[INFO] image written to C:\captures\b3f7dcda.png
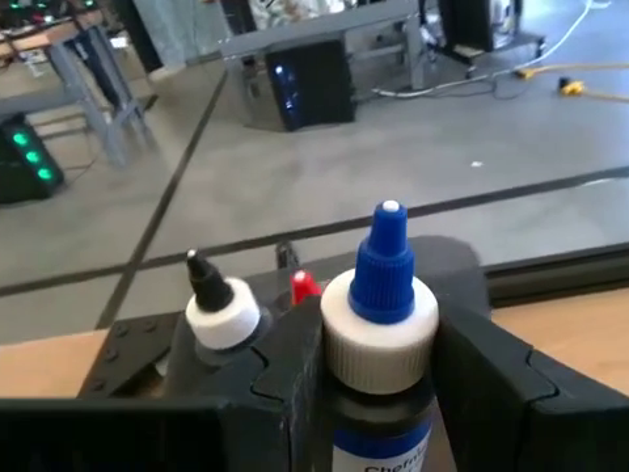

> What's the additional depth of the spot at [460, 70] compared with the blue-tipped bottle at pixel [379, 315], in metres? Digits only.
2.85
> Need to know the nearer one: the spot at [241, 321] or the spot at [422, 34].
spot at [241, 321]
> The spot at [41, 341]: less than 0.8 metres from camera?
Yes
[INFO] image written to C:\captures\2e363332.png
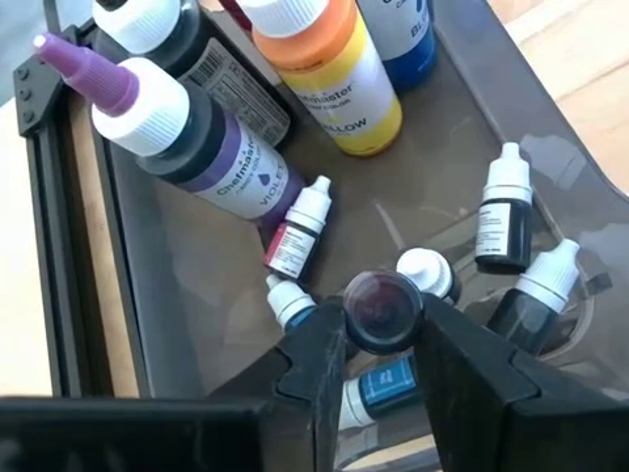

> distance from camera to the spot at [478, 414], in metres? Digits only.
0.06
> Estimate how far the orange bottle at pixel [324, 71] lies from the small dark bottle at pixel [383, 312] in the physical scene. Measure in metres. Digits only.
0.09
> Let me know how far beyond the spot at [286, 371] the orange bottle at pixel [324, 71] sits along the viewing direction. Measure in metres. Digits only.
0.08
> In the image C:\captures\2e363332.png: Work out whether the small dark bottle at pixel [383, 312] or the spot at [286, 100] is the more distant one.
spot at [286, 100]
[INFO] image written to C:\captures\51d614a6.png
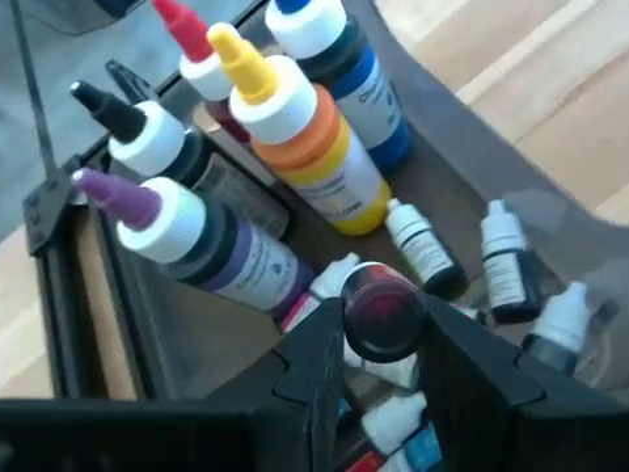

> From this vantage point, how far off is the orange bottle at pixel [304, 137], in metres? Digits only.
0.15
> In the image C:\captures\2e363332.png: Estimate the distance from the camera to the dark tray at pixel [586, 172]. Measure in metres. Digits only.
0.16
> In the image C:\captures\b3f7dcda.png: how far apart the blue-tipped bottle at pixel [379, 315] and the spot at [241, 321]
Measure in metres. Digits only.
0.09
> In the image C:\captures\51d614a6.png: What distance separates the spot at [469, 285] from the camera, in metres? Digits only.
0.19
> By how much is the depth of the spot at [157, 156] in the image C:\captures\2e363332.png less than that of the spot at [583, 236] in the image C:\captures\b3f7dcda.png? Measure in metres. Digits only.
1.32
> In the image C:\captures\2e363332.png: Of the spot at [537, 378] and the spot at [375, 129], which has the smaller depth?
spot at [537, 378]
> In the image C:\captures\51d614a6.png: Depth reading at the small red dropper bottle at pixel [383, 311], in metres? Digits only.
0.09
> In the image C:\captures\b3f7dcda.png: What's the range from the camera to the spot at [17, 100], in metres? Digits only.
2.81
